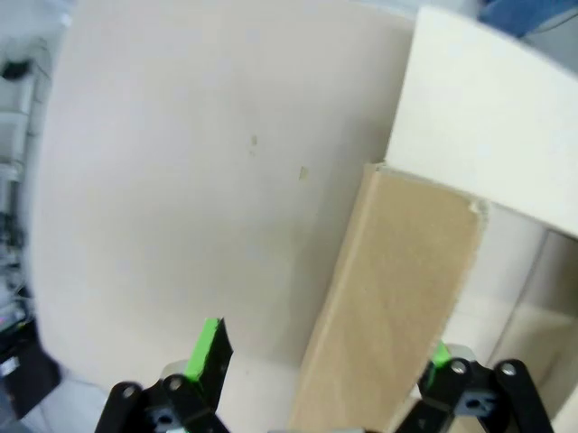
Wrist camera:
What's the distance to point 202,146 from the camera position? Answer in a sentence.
Point 202,146 sits about 329mm away.
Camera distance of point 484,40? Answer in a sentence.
The depth is 187mm.
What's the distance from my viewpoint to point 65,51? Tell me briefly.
Estimated at 334mm.
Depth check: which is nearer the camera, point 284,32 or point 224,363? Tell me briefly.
Should be point 224,363.
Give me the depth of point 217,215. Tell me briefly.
Roughly 340mm.
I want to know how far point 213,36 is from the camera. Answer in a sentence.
The depth is 306mm.
